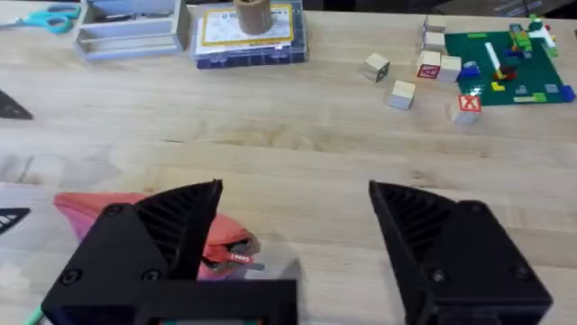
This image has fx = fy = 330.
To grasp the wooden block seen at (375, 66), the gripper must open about 1.7 inches.
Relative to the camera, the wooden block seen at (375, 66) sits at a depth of 20.8 inches.
